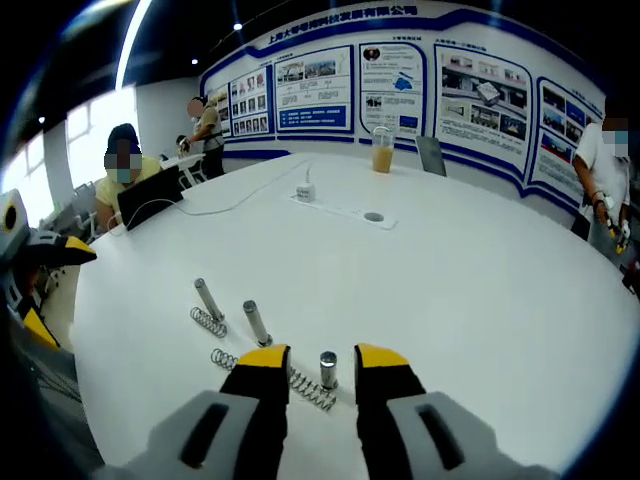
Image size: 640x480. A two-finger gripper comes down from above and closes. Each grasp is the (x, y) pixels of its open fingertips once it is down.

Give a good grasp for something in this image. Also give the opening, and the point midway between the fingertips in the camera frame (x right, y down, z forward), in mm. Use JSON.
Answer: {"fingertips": [[296, 375], [359, 374]], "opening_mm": 48, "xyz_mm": [4, 98, 139]}

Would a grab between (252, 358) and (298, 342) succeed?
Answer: No

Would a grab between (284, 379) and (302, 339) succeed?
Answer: No

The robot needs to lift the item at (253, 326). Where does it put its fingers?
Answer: [[245, 343], [268, 311]]

